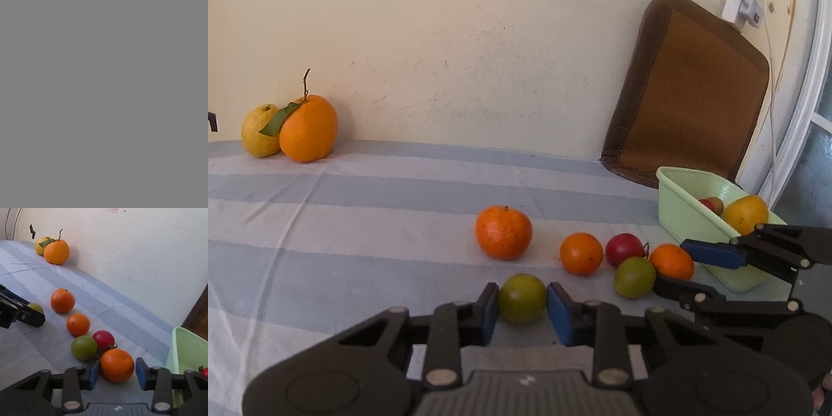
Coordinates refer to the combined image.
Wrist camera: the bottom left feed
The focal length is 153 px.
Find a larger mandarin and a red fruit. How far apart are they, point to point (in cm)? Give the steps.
Larger mandarin: at (62, 300), depth ≈ 21.0 cm
Red fruit: at (103, 339), depth ≈ 18.1 cm
Difference in the image plane ≈ 8.2 cm
Depth difference = 21.0 − 18.1 = 2.9 cm
Straight-line distance = √(difference in the image plane² + depth difference²) = √(8.2² + 2.9²) = 8.7 cm
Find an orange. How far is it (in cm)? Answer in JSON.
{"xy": [117, 364], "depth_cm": 14.8}
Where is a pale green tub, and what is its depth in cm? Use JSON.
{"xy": [188, 349], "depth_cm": 23.3}
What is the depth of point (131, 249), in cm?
37.7
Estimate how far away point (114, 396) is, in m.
0.15
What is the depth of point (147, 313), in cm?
38.1
